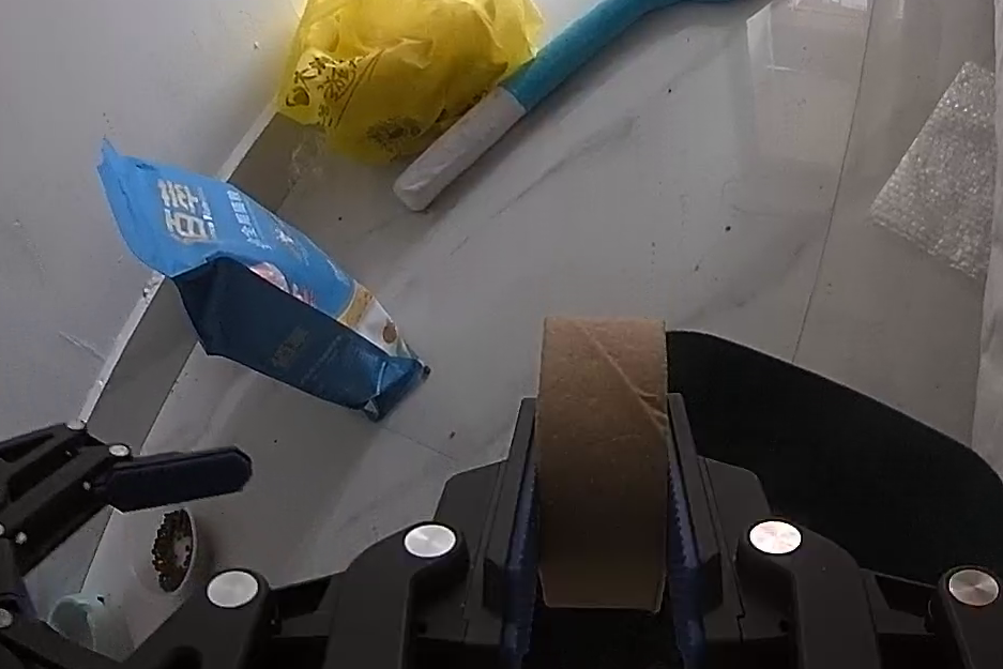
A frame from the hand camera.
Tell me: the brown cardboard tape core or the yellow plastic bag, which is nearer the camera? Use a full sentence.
Of the yellow plastic bag and the brown cardboard tape core, the one nearer the lens is the brown cardboard tape core.
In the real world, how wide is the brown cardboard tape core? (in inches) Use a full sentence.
The brown cardboard tape core measures 0.8 inches across.
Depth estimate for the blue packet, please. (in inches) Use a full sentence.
The range from the camera to the blue packet is 18.3 inches.
